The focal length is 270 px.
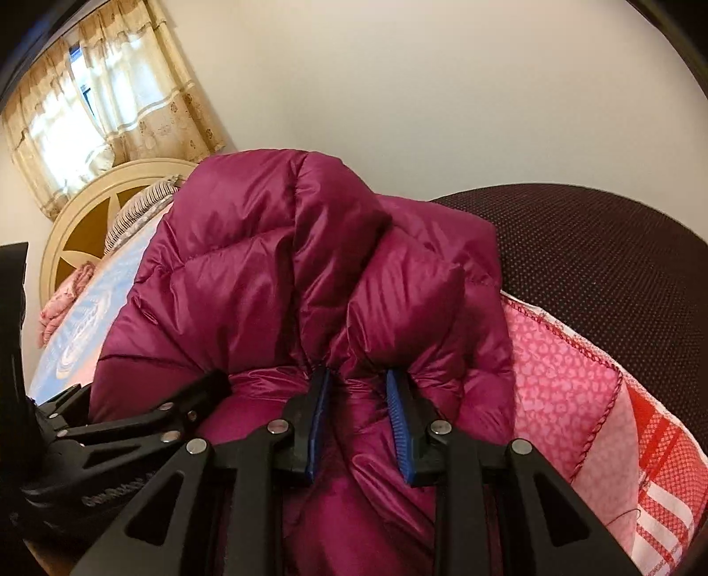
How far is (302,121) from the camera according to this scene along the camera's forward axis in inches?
56.27

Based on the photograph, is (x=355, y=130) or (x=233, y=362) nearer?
(x=233, y=362)

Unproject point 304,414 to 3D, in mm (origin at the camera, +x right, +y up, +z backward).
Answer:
(-18, -36, -87)

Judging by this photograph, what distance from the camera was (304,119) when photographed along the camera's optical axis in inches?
55.22

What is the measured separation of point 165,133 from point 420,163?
158.7 centimetres

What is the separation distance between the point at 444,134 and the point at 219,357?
1.02 metres

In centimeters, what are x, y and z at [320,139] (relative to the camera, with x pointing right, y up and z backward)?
(-22.7, 102.8, -145.7)

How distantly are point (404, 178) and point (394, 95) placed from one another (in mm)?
414

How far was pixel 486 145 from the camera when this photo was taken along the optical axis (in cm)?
71.4

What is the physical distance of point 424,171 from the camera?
1.04 meters

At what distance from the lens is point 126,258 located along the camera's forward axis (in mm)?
752

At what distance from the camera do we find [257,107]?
1441 mm

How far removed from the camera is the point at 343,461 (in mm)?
89

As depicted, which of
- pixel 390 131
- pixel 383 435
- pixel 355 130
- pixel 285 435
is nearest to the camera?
pixel 285 435

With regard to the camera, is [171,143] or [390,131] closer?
[390,131]

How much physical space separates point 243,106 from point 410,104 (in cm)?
128.9

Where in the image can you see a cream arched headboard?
(75,212)

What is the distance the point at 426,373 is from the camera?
117 mm
